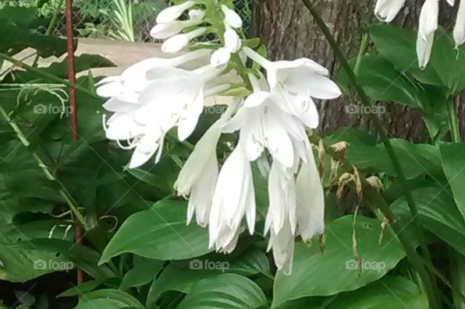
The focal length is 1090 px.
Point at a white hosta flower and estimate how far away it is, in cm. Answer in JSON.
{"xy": [203, 173], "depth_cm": 80.0}
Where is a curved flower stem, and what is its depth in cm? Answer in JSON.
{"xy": [354, 86], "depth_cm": 101.0}
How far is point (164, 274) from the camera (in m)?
1.214
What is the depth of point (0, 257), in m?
1.274
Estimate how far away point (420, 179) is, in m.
1.142
